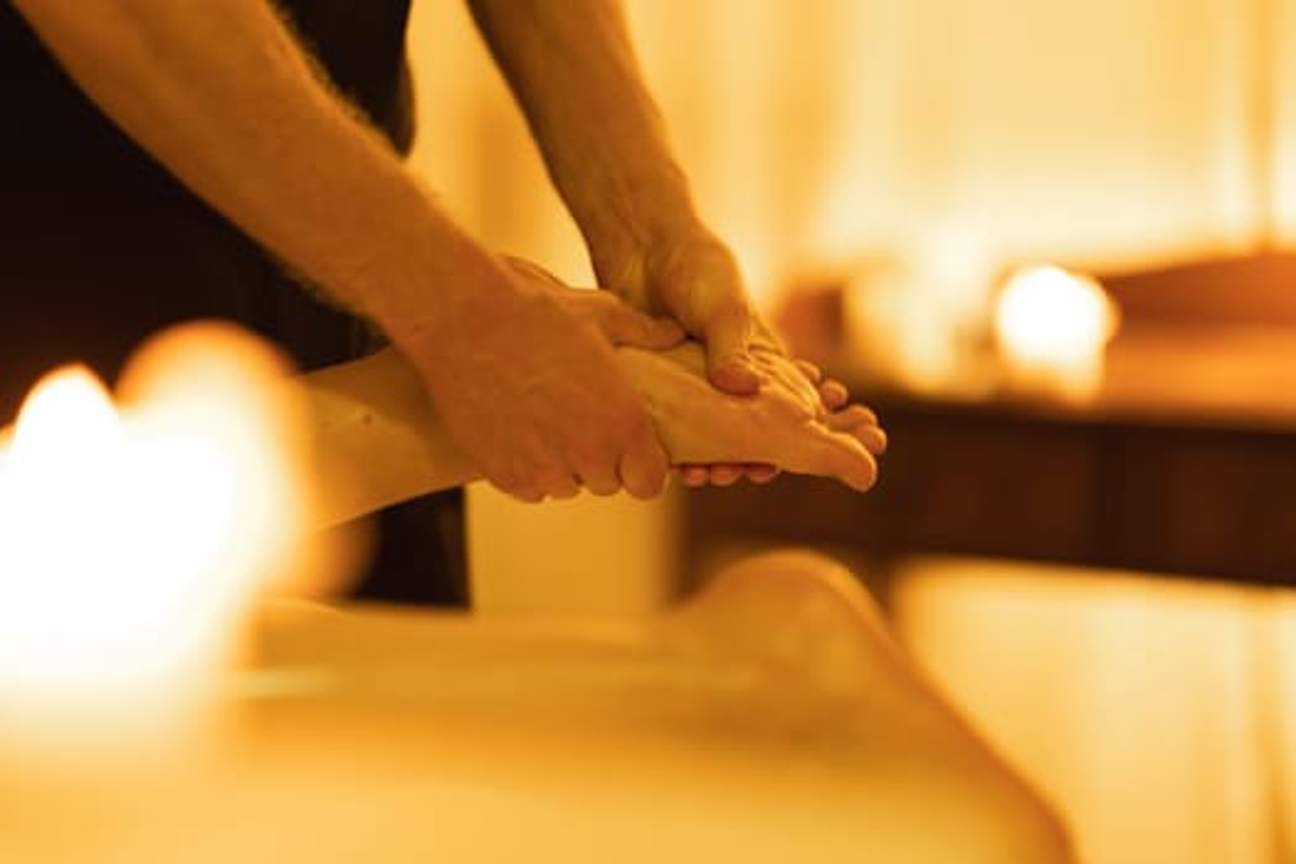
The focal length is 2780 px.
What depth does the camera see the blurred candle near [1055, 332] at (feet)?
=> 7.7ft.
